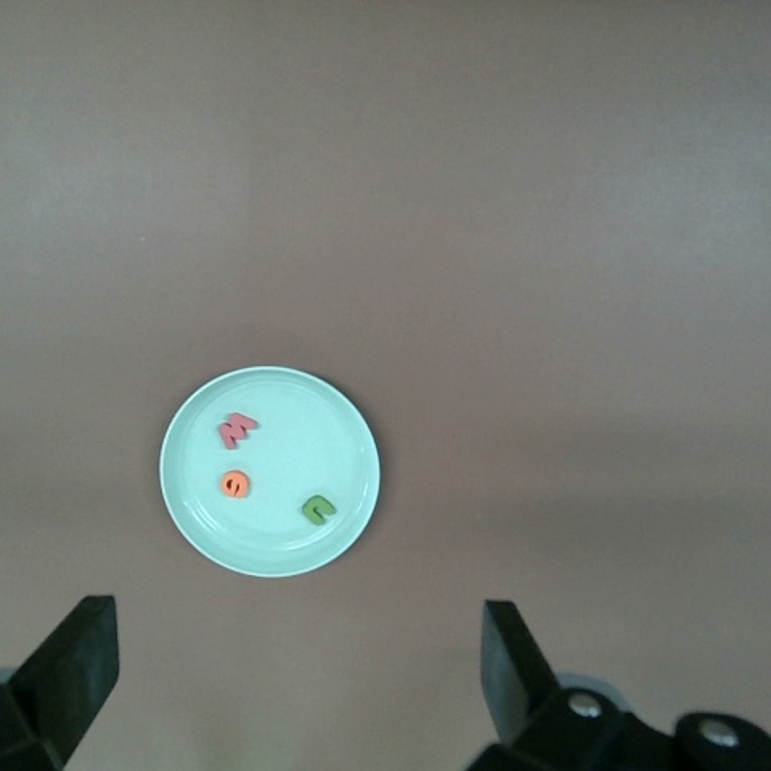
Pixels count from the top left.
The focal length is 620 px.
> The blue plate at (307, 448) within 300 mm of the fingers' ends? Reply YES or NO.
NO
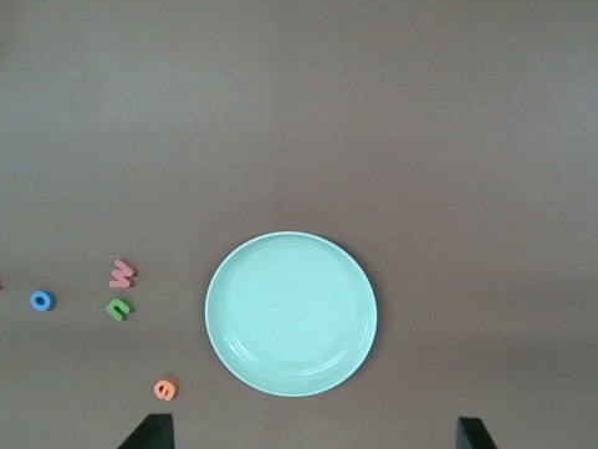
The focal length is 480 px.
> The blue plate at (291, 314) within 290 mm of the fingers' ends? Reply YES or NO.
NO
